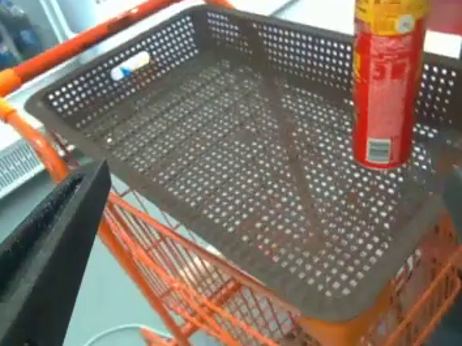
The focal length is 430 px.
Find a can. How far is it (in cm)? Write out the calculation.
Position in the image: (388, 68)
Edges: (353, 70), (420, 71)
Size in the image = √((420 − 353)² + (71 − 70)²) = 67 px
Real size ≈ 6.0 cm
Depth = focal length × real size / size in the image = 430 × 6.0 / 67 = 38.5 cm
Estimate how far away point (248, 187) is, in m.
0.514
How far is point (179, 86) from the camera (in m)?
0.668
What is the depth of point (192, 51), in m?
0.725
